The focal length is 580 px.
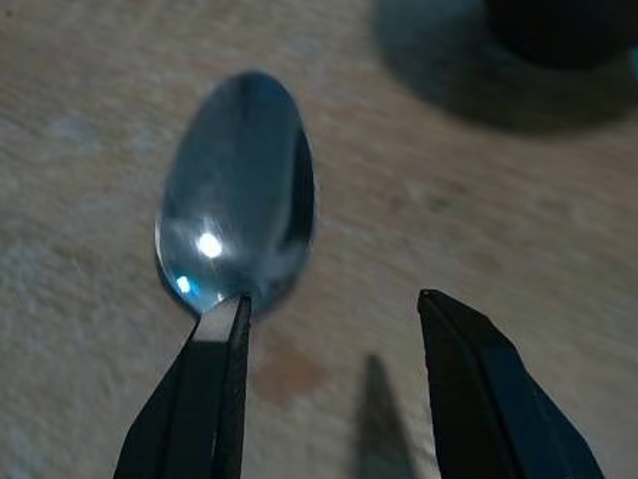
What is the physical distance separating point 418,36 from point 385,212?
7.5cm

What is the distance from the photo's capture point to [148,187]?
157 mm

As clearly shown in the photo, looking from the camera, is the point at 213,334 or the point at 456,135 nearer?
the point at 213,334

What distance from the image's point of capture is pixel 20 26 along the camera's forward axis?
19.2 centimetres

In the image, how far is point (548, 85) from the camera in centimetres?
19.0

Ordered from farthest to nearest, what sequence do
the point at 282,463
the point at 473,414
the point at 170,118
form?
the point at 170,118, the point at 282,463, the point at 473,414

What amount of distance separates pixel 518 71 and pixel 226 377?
15.4 centimetres

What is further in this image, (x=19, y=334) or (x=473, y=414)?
(x=19, y=334)

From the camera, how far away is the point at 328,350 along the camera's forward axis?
0.445 ft

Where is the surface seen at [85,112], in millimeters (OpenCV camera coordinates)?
(-70, -38, 172)

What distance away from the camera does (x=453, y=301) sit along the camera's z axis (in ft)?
0.34

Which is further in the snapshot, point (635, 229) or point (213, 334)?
point (635, 229)

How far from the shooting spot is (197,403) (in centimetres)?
7.4

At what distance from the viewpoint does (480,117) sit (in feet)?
0.59

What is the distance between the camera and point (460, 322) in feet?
0.31

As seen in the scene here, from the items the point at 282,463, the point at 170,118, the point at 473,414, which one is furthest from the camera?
the point at 170,118

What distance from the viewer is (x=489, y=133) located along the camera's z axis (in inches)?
6.91

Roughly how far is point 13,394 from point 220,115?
3.47 inches

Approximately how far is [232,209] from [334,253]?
2.8cm

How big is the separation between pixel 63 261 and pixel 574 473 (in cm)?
12.2

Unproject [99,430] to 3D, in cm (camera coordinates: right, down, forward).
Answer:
(-4.8, 4.2, 12.6)

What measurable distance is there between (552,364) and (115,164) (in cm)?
12.2

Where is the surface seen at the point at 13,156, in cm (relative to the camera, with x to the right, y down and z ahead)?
(-8.8, -2.4, 16.3)
